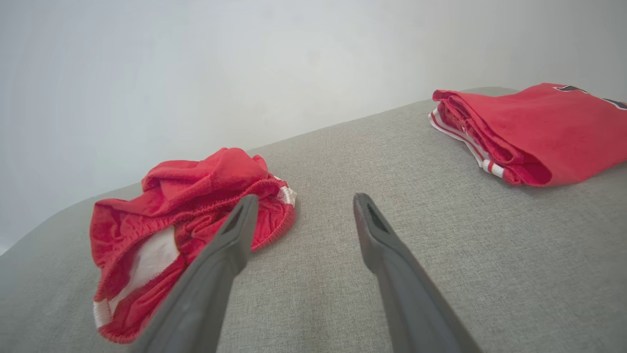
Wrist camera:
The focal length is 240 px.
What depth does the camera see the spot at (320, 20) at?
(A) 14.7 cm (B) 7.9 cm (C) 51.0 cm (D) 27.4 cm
(C) 51.0 cm
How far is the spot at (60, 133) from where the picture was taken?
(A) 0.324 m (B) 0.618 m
(B) 0.618 m
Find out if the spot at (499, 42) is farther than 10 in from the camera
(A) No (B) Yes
(B) Yes
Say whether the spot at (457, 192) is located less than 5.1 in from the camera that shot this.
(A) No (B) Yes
(A) No
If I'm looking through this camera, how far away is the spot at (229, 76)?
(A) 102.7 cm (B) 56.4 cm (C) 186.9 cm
(B) 56.4 cm
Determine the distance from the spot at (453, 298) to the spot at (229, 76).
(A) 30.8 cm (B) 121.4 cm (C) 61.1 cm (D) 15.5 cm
(C) 61.1 cm
